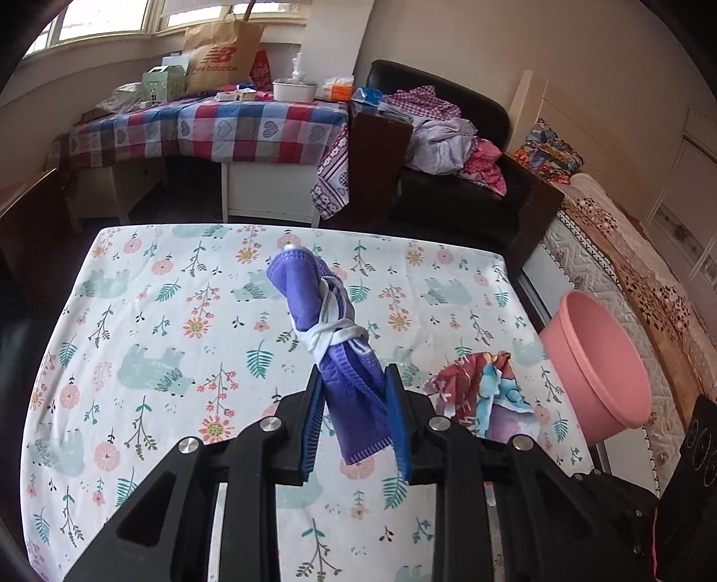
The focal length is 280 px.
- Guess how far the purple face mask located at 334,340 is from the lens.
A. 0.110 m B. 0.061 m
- A. 0.110 m
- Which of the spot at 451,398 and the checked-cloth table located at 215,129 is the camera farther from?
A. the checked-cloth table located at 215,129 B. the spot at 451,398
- A. the checked-cloth table located at 215,129
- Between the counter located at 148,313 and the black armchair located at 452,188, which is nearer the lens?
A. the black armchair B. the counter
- B. the counter
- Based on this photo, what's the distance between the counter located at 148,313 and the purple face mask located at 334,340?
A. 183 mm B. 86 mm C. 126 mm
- A. 183 mm
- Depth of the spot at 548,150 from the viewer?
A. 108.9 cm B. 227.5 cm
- A. 108.9 cm
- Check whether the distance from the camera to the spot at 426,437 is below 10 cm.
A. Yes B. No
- A. Yes
